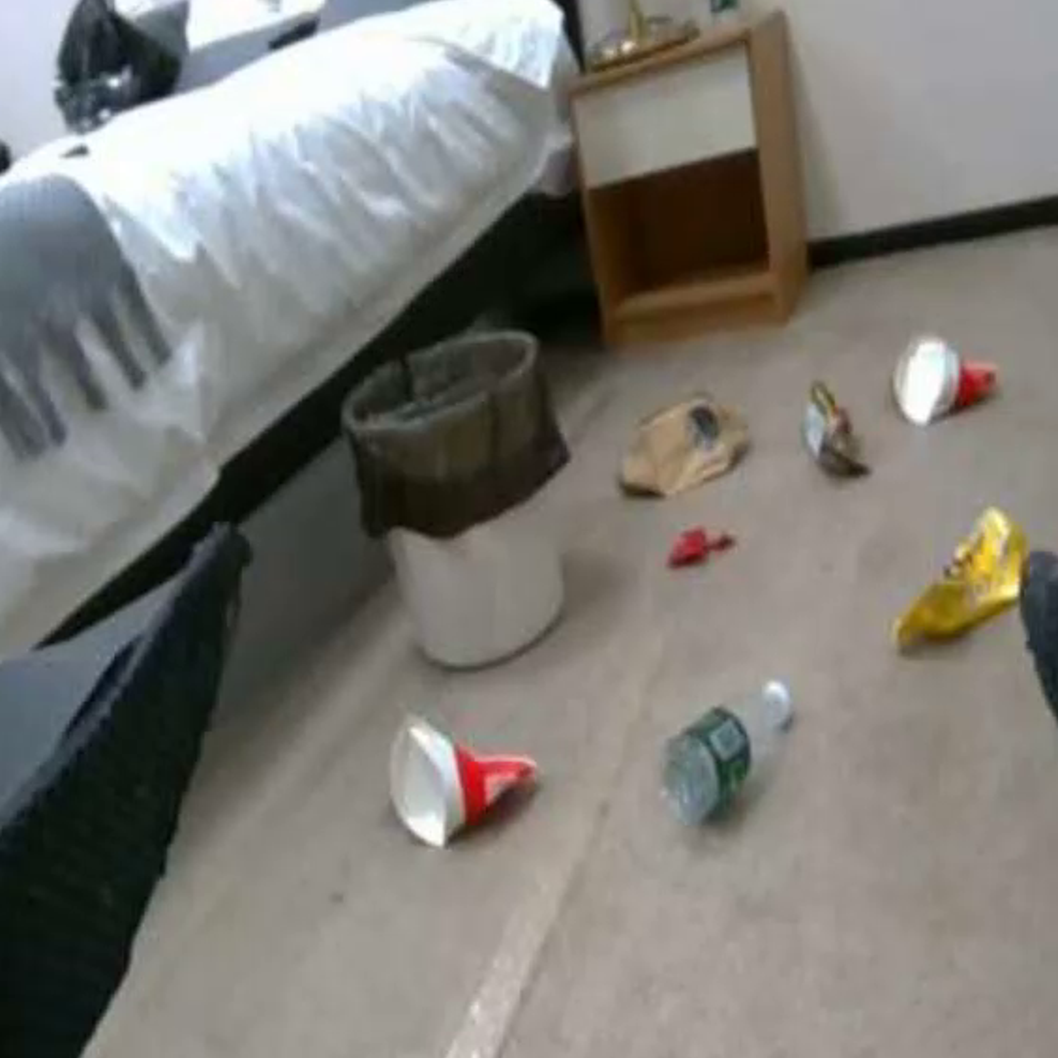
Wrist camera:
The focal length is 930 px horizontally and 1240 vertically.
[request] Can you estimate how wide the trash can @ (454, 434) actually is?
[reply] Best guess: 22.0 cm.
